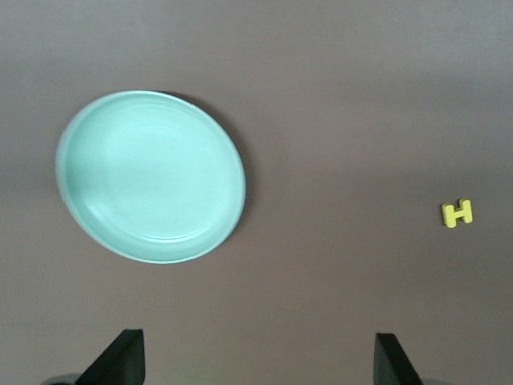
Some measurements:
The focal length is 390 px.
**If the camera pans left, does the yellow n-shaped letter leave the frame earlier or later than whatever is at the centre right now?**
Earlier

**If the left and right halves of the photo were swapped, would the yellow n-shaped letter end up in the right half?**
No

